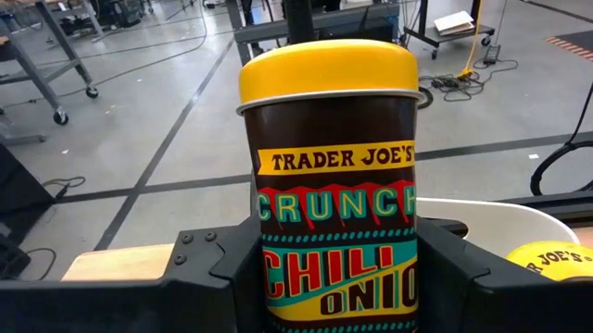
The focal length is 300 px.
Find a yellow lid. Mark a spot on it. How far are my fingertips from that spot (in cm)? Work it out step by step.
Where the fingertips would meet: at (326, 222), depth ≈ 11.0 cm
Yellow lid: at (340, 64), depth ≈ 6.4 cm
Ahead = object depth − fingertip depth = 6.4 − 11.0 = -4.6 cm
Right of the fingertips ≈ -0.1 cm
Down from the fingertips ≈ -4.2 cm
Total distance = √(ahead² + right² + down²) = √((-4.6)² + (-0.1)² + (-4.2)²) = 6.2 cm
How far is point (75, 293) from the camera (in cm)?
3.5
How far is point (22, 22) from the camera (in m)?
3.18
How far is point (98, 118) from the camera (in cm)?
275.9
